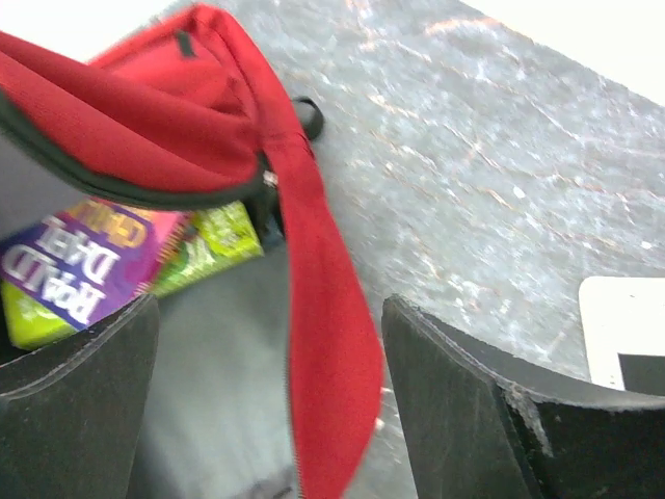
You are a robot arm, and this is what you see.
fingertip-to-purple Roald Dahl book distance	200 millimetres
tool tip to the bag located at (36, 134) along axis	39 millimetres
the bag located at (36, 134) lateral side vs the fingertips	left
